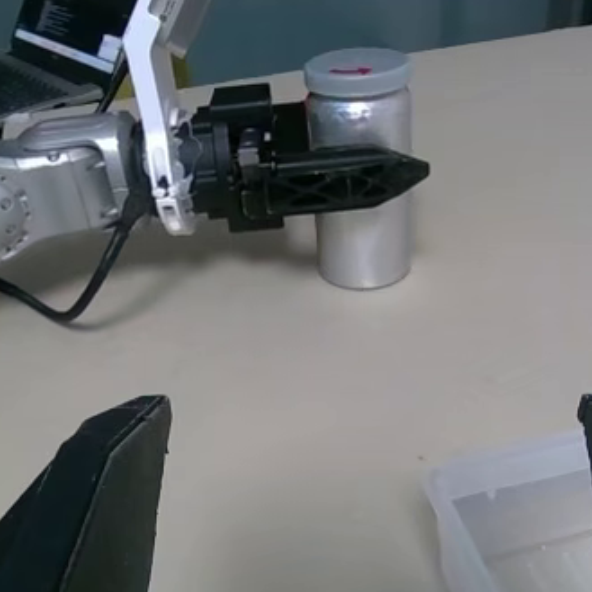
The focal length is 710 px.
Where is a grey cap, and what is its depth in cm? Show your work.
Pixel: (367, 72)
Endpoints: (304, 73), (411, 73)
Size in pixels = 411 - 304 = 107 px
Actual size ≈ 5.1 cm
Distance from the camera = focal length * actual size / size in pixels = 710 * 5.1 / 107 = 33.8 cm
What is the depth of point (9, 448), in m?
0.31
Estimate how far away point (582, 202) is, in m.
0.45
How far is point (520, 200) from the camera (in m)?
0.46
